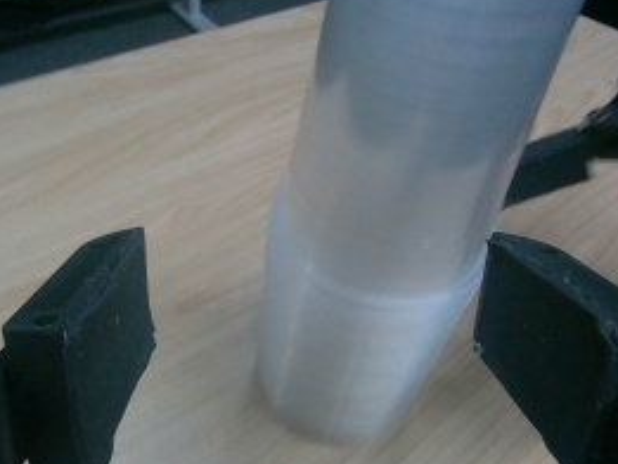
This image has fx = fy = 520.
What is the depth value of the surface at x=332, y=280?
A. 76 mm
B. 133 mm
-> B
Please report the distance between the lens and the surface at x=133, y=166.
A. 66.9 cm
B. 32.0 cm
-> B
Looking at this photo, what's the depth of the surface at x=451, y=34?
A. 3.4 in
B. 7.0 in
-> A
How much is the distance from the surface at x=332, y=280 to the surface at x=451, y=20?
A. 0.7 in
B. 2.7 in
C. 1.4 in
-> B
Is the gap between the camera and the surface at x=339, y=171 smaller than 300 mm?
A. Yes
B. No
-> A
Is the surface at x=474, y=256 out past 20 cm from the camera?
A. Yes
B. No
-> B
